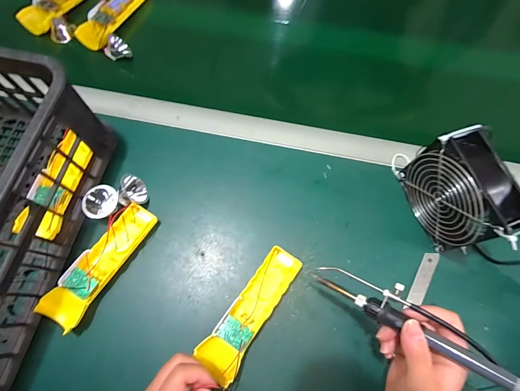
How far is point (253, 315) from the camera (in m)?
0.350
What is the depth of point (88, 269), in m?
0.362
